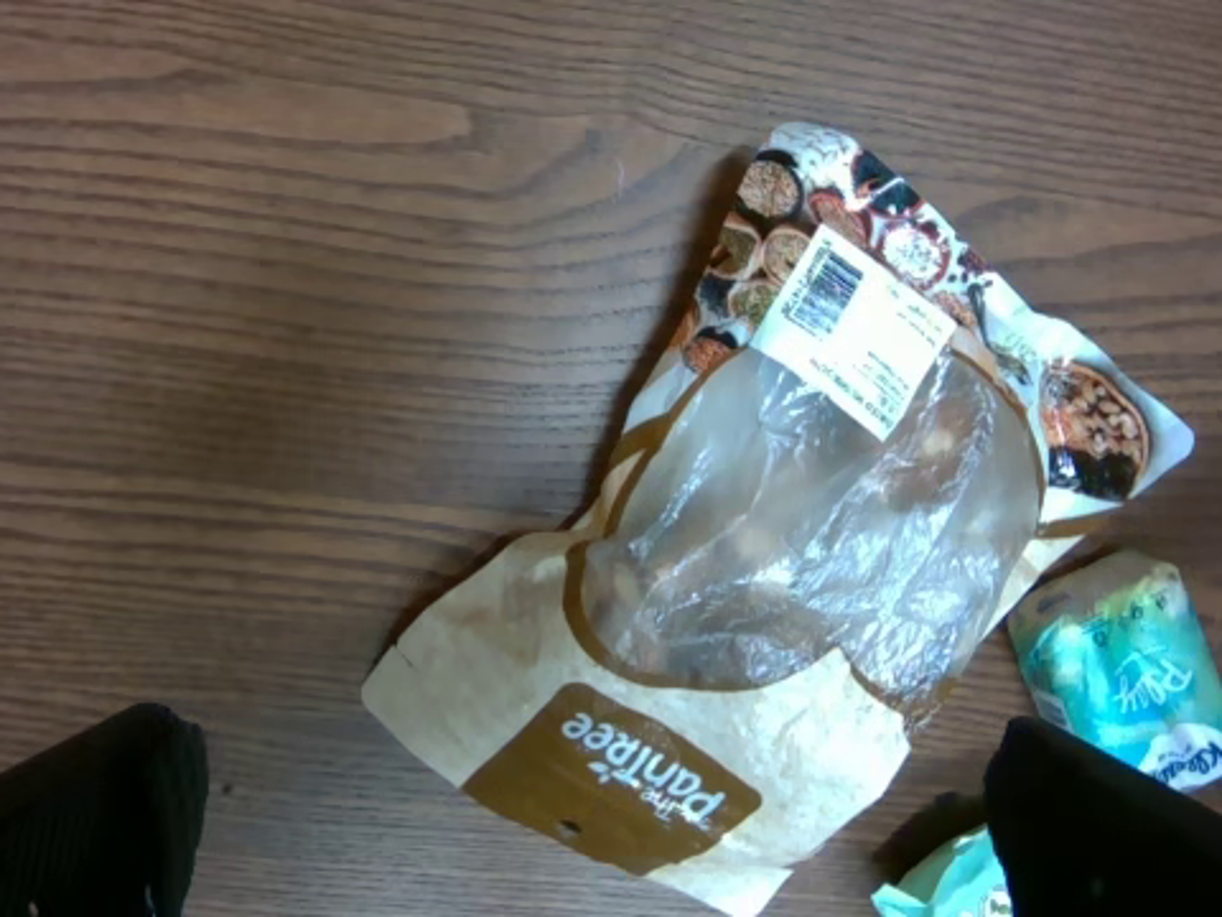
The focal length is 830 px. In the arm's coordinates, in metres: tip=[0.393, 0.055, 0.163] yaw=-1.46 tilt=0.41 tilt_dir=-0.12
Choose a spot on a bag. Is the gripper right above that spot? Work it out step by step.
Bag: at (668, 683)
Where the gripper would land: (532, 538)
Gap right in the image ≈ 0.035 m
Gap up in the image ≈ -0.033 m
Image right, in the arm's axes = (cos(yaw), sin(yaw)) = (cos(-1.46), sin(-1.46)) = (0.111, -0.994)
Image up, in the arm's axes = (-sin(yaw), cos(yaw)) = (0.994, 0.111)
Move = gap right × image right + gap up × image up = 0.035 × (0.111, -0.994) + (-0.033) × (0.994, 0.111) = (-0.029, -0.038) m
Goal = tip + move = (0.393, 0.055) + (-0.029, -0.038) = (0.364, 0.017) m
Length of the move = √((-0.029)² + (-0.038)²) = 0.048 m
Lined up (within 0.02 m)? 0.048 ≥ 0.02, so no
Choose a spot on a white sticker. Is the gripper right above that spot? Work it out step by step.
White sticker: at (854, 329)
Where the gripper would land: (532, 538)
Gap right in the image ≈ 0.081 m
Gap up in the image ≈ 0.062 m
Image right, in the arm's axes = (cos(yaw), sin(yaw)) = (cos(-1.46), sin(-1.46)) = (0.111, -0.994)
Image up, in the arm's axes = (-sin(yaw), cos(yaw)) = (0.994, 0.111)
Move = gap right × image right + gap up × image up = 0.081 × (0.111, -0.994) + 0.062 × (0.994, 0.111) = (0.071, -0.074) m
Goal = tip + move = (0.393, 0.055) + (0.071, -0.074) = (0.464, -0.019) m
Length of the move = √(0.071² + (-0.074)²) = 0.103 m
Lined up (within 0.02 m)? 0.103 ≥ 0.02, so no
